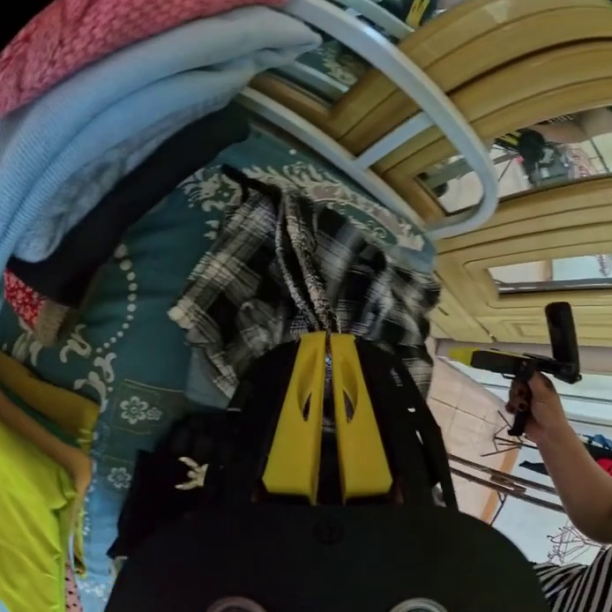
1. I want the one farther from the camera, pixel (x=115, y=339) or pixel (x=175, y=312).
Pixel (x=115, y=339).
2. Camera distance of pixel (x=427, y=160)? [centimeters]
~57.9 centimeters.
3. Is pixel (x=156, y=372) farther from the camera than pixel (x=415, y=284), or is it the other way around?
Pixel (x=415, y=284).
